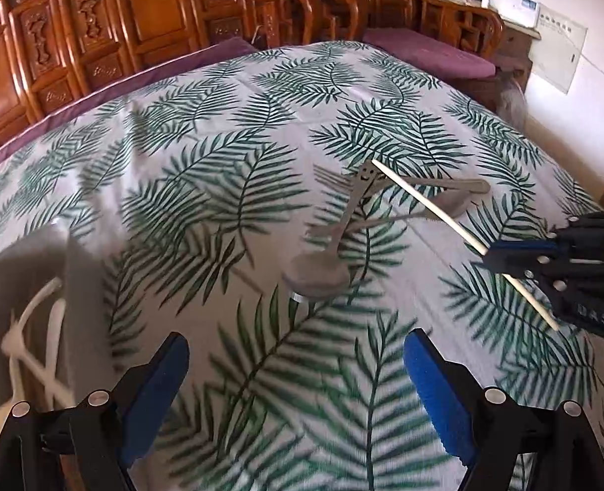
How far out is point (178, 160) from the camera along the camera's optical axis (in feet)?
0.967

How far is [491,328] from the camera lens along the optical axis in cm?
17.5

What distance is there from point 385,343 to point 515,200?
0.204m

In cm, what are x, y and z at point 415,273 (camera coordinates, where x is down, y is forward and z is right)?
(1.9, 20.5, 8.0)

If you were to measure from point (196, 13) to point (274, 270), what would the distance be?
3.719 ft

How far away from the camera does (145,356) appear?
0.169 m

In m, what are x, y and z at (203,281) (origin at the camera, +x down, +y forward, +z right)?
(0.025, 0.204, -0.068)

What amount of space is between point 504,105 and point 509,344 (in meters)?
1.607

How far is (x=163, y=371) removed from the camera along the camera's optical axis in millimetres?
90

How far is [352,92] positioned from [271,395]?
1.259 feet

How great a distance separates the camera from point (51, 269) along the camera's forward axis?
19.2 cm

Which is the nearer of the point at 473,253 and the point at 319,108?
the point at 473,253

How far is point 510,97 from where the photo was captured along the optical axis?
1.201 m

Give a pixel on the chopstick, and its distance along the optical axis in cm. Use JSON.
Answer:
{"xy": [429, 205], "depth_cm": 23.1}

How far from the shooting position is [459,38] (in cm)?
95.0

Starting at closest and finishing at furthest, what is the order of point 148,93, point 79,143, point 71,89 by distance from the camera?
point 79,143, point 148,93, point 71,89

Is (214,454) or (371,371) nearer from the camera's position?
(214,454)

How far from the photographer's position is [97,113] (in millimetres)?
410
